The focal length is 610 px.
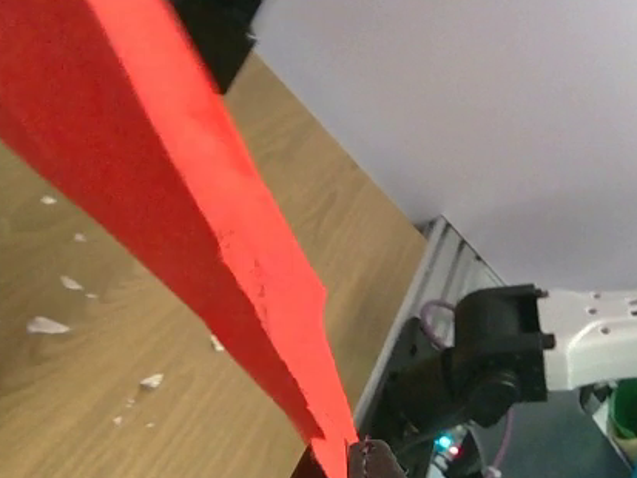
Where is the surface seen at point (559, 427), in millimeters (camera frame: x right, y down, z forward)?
(282, 221, 686)

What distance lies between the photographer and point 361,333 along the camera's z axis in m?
0.54

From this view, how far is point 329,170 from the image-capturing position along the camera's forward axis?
2.147 ft

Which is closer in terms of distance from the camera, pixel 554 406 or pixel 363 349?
pixel 363 349

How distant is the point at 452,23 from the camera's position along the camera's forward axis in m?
0.65

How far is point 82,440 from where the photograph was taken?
13.16 inches

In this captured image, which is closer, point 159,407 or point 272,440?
point 159,407

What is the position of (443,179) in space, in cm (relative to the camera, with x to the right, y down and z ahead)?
(15.4, -7.3, 74.4)

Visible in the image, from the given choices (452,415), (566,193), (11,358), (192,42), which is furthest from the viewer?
(566,193)

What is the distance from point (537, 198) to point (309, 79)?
0.31 meters

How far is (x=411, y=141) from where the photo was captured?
2.409ft

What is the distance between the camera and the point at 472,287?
0.73 m

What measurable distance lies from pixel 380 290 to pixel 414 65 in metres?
0.27

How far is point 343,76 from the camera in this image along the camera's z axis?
0.72 metres

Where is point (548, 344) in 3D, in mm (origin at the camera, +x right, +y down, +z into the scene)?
(157, 72, 403)

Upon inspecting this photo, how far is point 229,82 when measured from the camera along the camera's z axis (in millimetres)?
585

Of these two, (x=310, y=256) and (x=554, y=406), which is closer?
(x=310, y=256)

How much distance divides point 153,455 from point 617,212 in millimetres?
578

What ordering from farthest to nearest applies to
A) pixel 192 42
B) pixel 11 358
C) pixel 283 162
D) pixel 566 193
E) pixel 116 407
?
pixel 566 193, pixel 283 162, pixel 192 42, pixel 116 407, pixel 11 358

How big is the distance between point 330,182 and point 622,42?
328 mm

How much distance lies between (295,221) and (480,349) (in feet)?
0.73

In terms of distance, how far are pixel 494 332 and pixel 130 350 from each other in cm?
24.7

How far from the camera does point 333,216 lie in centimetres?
61.2
